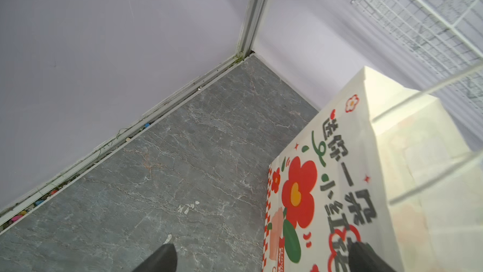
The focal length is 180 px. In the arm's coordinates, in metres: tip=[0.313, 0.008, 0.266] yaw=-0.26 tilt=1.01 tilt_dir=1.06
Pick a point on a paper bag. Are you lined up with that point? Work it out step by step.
Paper bag: pixel (351, 162)
Going straight down, the gripper lands at: (201, 256)
Offset right in the image: about 0.100 m
Offset up in the image: about 0.071 m
Image right, in the arm's axes = (cos(yaw), sin(yaw)) = (cos(-0.26), sin(-0.26)) = (0.966, -0.257)
Image up, in the arm's axes = (-sin(yaw), cos(yaw)) = (0.257, 0.966)
Move = offset right * image right + offset up * image up = 0.100 * (0.966, -0.257) + 0.071 * (0.257, 0.966) = (0.115, 0.043) m
Target = tip + move = (0.313, 0.008) + (0.115, 0.043) = (0.428, 0.051) m
Length of the move = sqrt(0.115^2 + 0.043^2) = 0.123 m
Lined up (within 0.02 m)? 0.123 >= 0.02, so no
